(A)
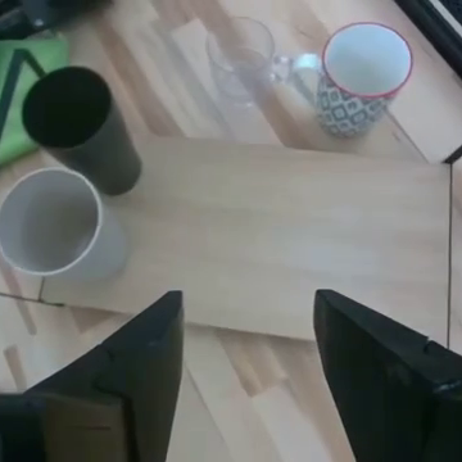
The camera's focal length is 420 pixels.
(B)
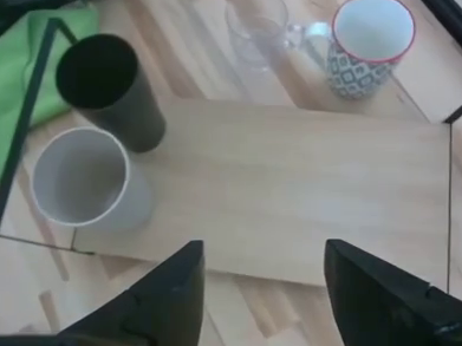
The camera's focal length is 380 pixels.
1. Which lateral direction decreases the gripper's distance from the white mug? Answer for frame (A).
left
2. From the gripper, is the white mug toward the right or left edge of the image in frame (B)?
left
